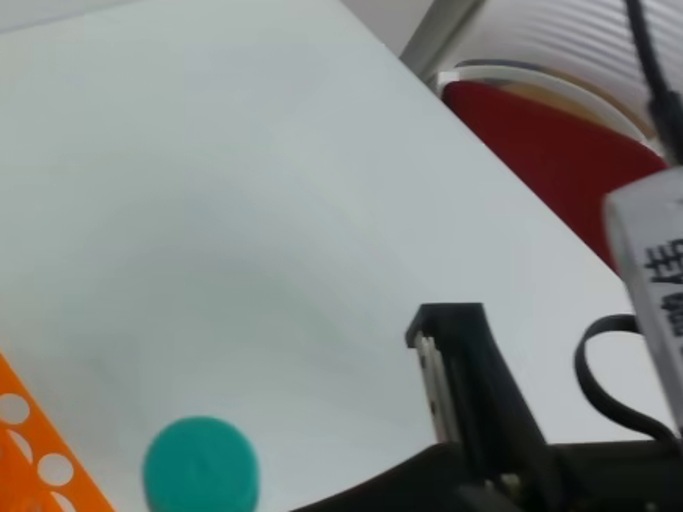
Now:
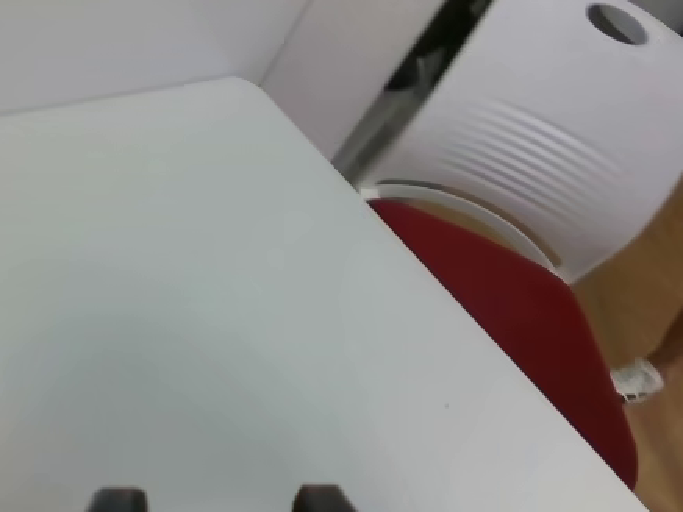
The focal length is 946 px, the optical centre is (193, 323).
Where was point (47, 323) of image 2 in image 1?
[106, 204]
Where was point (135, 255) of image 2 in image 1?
[186, 141]
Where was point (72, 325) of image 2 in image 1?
[128, 205]
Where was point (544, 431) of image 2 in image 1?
[595, 290]
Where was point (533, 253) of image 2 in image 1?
[625, 128]
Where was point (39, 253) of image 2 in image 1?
[98, 143]
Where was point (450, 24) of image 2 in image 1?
out of view
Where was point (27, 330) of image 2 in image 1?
[87, 210]
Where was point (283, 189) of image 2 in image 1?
[335, 72]
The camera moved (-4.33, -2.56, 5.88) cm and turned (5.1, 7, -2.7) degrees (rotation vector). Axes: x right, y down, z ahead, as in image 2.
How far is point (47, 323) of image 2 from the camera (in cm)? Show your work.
In image 1: (106, 204)
Lens distortion: small
With the camera's turn undone = (106, 204) rotated by (-5.1, -7, 2.7) degrees = (-8, 281)
Shift in x = -8 - 47 = -55 px
Pixels from centre = -8 - 193 = -201 px
Depth = (focal length × move right - pixels from centre × move ahead) / shift = (946 × (-4.33) - (-201) × 5.88) / (-55) = (-4096.18 - (-1181.88)) / (-55) = -2914.3 / (-55) = 53.0 cm
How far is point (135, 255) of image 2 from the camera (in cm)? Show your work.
In image 1: (186, 141)
Lens distortion: small
With the camera's turn undone = (186, 141) rotated by (-5.1, -7, 2.7) degrees = (77, 223)
Shift in x = 77 - 135 = -58 px
Pixels from centre = 77 - 193 = -116 px
Depth = (focal length × move right - pixels from centre × move ahead) / shift = (946 × (-4.33) - (-116) × 5.88) / (-58) = (-4096.18 - (-682.08)) / (-58) = -3414.1 / (-58) = 58.9 cm
